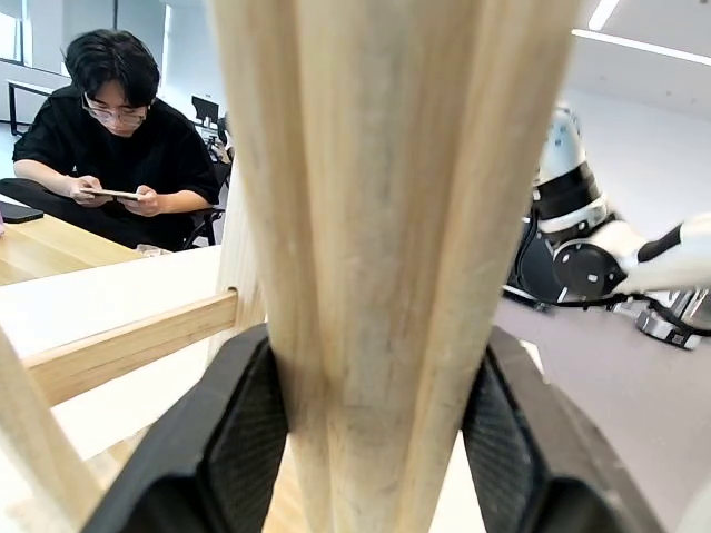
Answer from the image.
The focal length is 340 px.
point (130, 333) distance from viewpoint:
0.190 meters.
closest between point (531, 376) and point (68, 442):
Point (531, 376).
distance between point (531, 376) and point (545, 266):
0.352 meters.
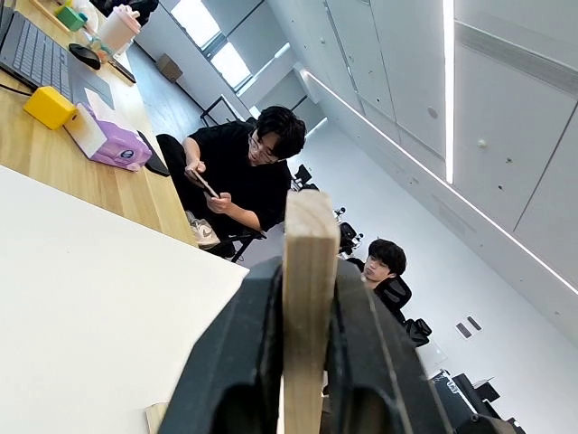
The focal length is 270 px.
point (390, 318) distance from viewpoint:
0.064 meters.
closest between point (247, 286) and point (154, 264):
Point (247, 286).
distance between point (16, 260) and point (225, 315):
0.356 meters.
